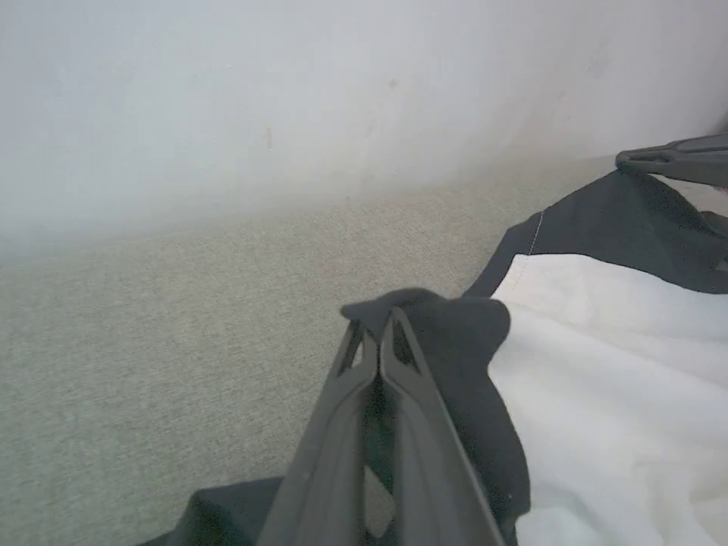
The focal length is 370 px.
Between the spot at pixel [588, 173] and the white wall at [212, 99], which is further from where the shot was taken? spot at pixel [588, 173]
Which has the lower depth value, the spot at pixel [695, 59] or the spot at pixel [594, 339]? spot at pixel [594, 339]
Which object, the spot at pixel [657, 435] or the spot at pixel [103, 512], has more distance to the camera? spot at pixel [657, 435]
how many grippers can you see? two
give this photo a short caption robot grippers handling fabric
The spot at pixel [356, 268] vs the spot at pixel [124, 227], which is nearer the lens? spot at pixel [356, 268]
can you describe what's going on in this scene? a dark gripper in the foreground is pinching a piece of black and white fabric over a grey textured surface. another dark gripper at the right edge is at a raised part of the fabric. a plain pale area fills the background.
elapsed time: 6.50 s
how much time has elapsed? 6.50 s have elapsed.
